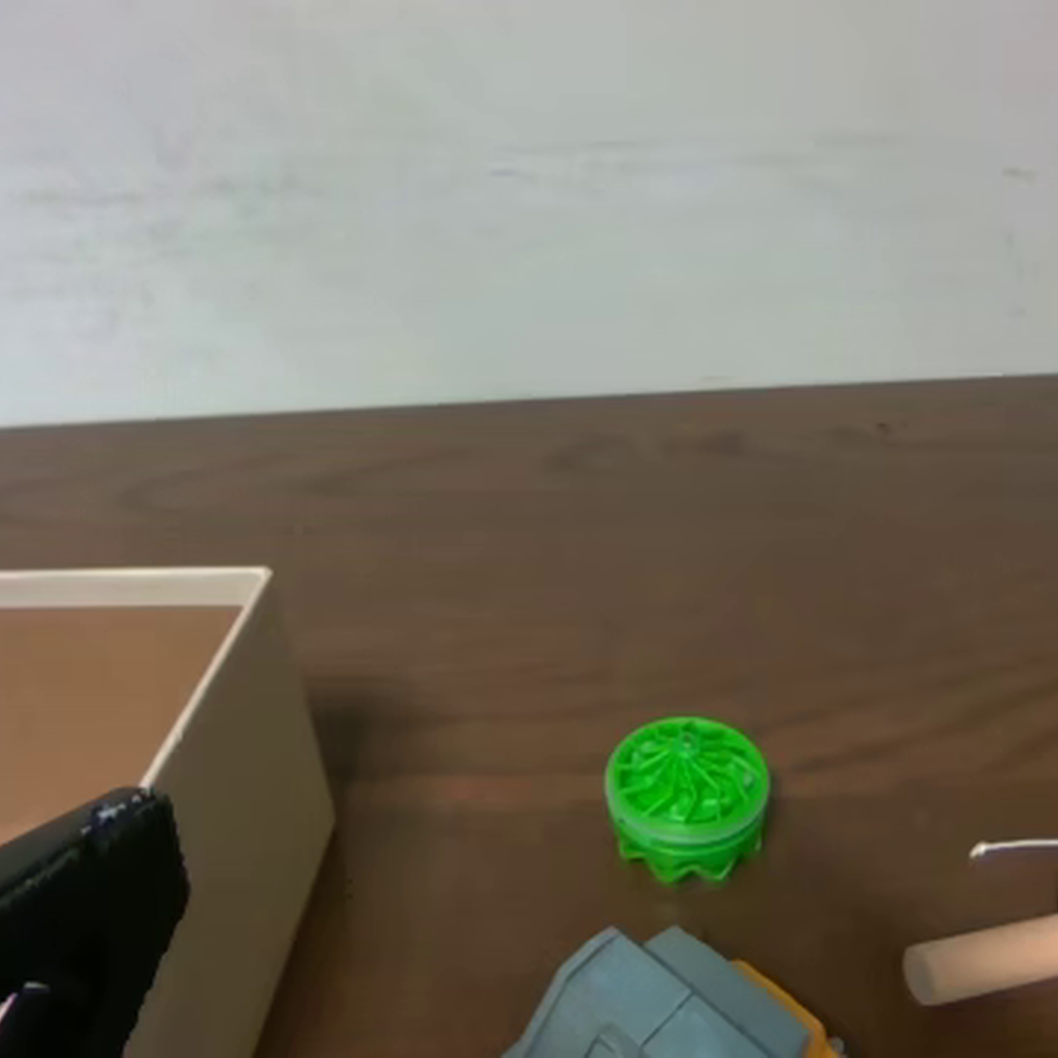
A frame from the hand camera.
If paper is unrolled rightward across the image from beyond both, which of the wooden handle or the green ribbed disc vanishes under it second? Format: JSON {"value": "the wooden handle"}
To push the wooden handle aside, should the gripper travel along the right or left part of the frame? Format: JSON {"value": "right"}
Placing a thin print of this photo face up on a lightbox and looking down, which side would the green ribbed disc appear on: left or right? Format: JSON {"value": "right"}
